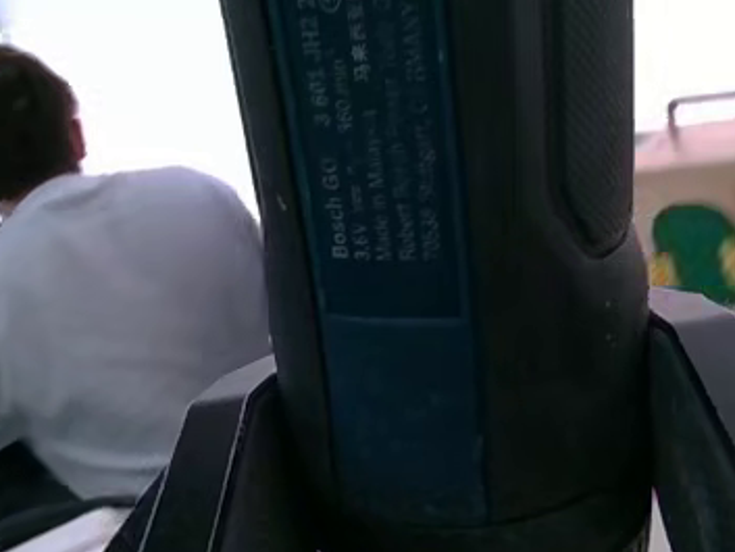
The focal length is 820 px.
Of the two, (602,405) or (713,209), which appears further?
(713,209)

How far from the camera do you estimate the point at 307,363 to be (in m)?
0.074

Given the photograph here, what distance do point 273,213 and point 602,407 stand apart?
0.112 ft

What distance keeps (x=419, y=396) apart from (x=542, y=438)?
1.2 cm

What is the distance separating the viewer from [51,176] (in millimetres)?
1127

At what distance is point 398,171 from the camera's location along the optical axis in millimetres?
64

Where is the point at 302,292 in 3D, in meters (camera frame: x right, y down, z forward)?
(-0.005, 0.001, 0.071)

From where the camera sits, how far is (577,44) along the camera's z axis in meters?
0.063

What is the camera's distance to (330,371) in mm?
72

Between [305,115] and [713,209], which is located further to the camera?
[713,209]

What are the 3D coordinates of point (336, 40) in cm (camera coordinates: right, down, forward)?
(-0.2, -1.8, 6.3)

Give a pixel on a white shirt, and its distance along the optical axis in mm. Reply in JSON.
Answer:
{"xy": [78, 353], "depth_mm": 1017}

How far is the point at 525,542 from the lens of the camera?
0.246ft

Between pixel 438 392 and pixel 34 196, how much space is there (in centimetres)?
108.5

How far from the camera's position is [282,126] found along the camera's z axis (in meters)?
0.066

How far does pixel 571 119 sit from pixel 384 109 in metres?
0.015

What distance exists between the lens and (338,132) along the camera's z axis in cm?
6.4

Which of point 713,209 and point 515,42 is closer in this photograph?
point 515,42
